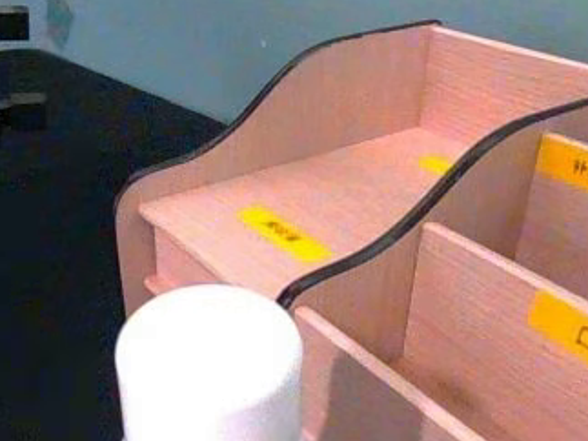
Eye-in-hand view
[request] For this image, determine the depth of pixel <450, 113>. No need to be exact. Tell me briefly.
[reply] The range from the camera to pixel <450, 113> is 39 centimeters.
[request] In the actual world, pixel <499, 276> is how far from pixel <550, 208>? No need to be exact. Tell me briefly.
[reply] Measured point to point, pixel <499, 276> and pixel <550, 208> are 6 centimeters apart.
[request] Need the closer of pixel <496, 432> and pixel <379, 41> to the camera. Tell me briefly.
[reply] Of pixel <496, 432> and pixel <379, 41>, the one in front from the camera's view is pixel <496, 432>.
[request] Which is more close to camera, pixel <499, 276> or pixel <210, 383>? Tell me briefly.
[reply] Of pixel <210, 383> and pixel <499, 276>, the one nearer the lens is pixel <210, 383>.
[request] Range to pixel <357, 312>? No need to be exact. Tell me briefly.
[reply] Pixel <357, 312> is at a depth of 26 centimeters.
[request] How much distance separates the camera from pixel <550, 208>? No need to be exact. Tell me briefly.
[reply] From the viewpoint of this photo, pixel <550, 208> is 29 centimeters away.
